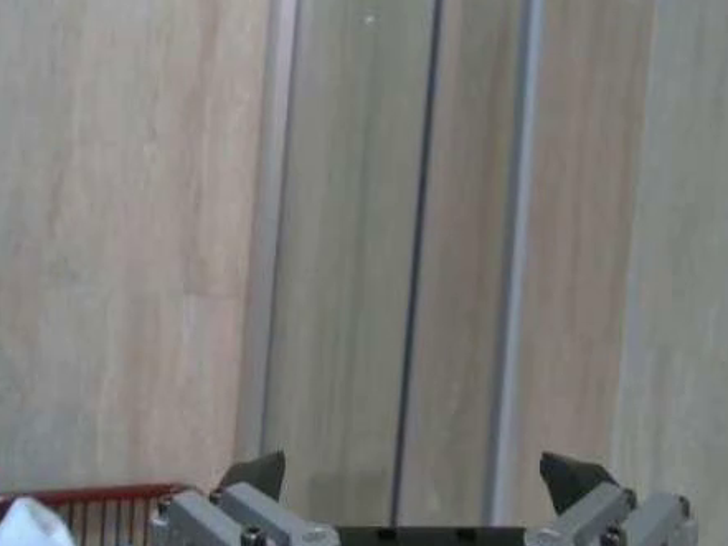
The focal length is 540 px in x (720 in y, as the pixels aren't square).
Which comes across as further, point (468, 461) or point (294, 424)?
point (468, 461)

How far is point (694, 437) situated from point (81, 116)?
111.9 cm

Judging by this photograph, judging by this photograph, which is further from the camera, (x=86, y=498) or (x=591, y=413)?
(x=591, y=413)

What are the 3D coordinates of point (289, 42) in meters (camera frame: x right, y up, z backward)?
(-0.101, 0.240, -0.759)

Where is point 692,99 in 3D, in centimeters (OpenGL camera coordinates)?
(68.0, 26.9, -108.5)

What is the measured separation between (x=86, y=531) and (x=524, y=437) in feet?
2.54

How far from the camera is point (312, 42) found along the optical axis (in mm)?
782

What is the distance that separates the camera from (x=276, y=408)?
2.567 ft

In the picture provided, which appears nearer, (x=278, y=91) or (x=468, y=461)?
(x=278, y=91)

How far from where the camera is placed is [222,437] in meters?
0.77

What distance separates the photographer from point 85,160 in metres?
0.69

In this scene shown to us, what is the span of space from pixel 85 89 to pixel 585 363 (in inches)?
38.53

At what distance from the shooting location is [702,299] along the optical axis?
1.03 m

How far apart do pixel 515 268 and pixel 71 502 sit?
778 millimetres

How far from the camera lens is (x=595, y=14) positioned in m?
1.09

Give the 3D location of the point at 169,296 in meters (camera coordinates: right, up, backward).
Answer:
(-0.260, -0.023, -0.736)

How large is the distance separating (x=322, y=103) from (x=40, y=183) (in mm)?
373

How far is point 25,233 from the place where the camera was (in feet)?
2.17

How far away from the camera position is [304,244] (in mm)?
802

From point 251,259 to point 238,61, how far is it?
207mm

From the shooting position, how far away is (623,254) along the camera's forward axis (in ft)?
3.85
